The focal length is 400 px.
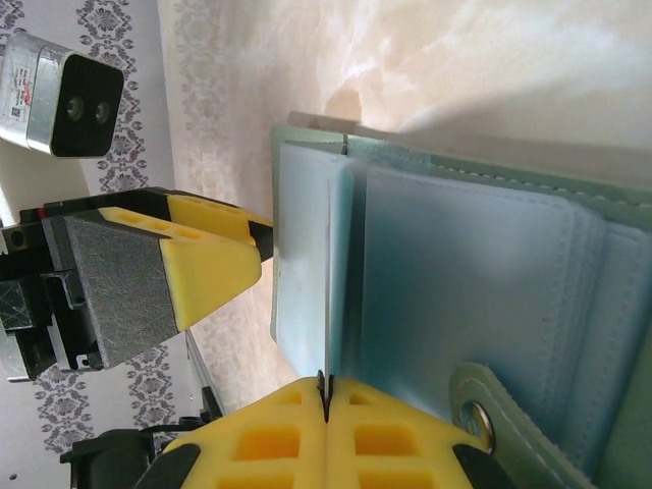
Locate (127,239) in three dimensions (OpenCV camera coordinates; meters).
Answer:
(-0.069, -0.003, 0.139)

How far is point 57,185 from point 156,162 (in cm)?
50.0

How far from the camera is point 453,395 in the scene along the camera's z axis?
8.4cm

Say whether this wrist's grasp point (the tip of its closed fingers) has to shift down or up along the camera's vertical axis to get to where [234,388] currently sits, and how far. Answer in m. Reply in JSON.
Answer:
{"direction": "down", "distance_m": 0.092}

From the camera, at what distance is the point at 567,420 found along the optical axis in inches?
2.62

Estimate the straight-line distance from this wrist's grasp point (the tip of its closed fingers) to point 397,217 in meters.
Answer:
0.047

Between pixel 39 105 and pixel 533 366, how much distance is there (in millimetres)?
189

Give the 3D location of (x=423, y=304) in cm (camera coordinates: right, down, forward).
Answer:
(2.3, 1.3, 9.5)

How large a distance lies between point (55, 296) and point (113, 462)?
310 mm

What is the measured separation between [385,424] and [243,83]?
215mm

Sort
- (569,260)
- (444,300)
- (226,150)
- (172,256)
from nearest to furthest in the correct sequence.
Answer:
(569,260)
(444,300)
(172,256)
(226,150)

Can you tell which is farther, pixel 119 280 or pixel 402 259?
pixel 119 280

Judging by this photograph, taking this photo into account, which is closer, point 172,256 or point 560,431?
point 560,431

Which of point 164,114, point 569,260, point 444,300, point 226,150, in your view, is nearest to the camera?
point 569,260

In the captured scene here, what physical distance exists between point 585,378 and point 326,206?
8.2 centimetres

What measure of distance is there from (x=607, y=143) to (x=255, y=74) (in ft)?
0.613

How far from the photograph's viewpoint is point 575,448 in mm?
66

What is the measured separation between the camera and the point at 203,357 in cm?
53.9

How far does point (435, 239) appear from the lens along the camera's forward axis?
0.293ft

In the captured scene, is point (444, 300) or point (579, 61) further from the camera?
point (444, 300)

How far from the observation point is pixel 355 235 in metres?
0.119

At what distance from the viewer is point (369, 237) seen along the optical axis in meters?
0.113

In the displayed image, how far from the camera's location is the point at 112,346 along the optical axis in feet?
0.489

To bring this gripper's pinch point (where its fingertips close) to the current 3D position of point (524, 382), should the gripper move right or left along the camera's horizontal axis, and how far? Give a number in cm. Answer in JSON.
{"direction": "right", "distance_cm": 3.5}

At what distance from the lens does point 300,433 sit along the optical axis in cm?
6.8

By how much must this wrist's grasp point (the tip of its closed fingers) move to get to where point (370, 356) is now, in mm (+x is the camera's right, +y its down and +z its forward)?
(13, -3, 26)

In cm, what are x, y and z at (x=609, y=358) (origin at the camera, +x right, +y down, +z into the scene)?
(4.3, 1.7, 6.0)
